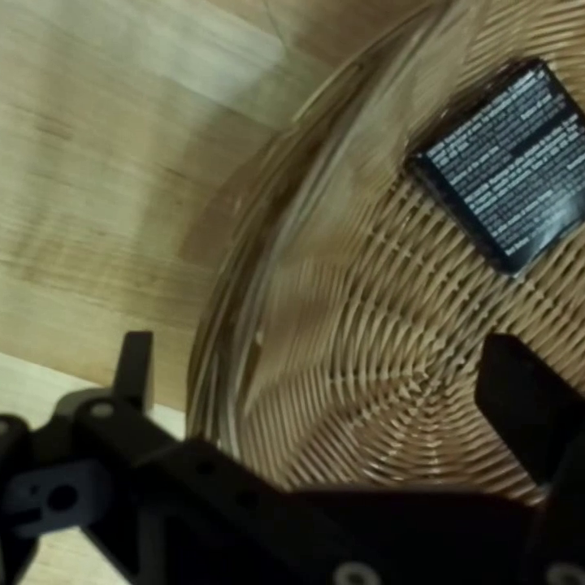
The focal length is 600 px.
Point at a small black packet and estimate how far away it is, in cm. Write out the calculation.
Pixel: (526, 166)
Edge pixels: (469, 108), (571, 231)
Span in the image = sqrt((571 - 469)^2 + (231 - 108)^2) = 160 px
Actual span: about 5.5 cm
Depth = focal length * actual span / span in the image = 600 * 5.5 / 160 = 20.6 cm
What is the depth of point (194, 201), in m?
0.204
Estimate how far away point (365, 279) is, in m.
0.212
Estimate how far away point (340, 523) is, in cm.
8.7
